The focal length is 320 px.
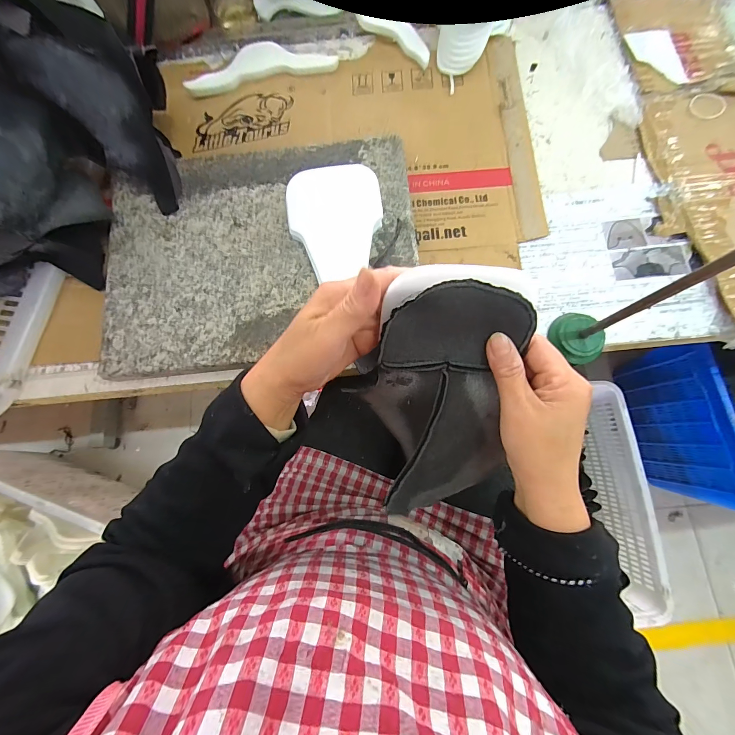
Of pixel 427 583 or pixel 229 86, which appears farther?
pixel 229 86

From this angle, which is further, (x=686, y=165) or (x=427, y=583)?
(x=686, y=165)

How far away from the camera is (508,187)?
0.438 meters

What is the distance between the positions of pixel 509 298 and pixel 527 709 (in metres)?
0.241

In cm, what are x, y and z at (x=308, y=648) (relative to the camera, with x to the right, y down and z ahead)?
(-3.1, 14.8, 16.9)

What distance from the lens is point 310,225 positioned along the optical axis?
0.395 metres

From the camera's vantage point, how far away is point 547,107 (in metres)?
0.465

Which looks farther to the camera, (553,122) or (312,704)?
(553,122)

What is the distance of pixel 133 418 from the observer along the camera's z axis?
1.170m

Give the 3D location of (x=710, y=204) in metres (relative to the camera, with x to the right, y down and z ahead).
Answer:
(0.439, -0.209, 0.411)

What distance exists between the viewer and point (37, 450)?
1.154 meters

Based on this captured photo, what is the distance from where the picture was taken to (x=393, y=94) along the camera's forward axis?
48.0cm

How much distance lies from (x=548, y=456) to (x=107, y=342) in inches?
19.21

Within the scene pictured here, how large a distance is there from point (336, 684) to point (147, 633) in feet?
0.399

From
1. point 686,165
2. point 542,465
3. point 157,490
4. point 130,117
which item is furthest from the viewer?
point 686,165

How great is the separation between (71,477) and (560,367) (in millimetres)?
1365

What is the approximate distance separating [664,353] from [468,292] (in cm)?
100.9

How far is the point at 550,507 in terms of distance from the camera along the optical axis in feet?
0.785

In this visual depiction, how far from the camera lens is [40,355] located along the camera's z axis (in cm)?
42.3

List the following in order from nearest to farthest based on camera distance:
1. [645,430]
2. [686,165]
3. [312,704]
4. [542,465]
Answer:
[312,704], [542,465], [686,165], [645,430]

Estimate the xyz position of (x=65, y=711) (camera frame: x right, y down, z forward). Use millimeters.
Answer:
(-132, 150, 140)

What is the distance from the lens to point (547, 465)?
0.231 metres

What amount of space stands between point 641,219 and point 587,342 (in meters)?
0.202
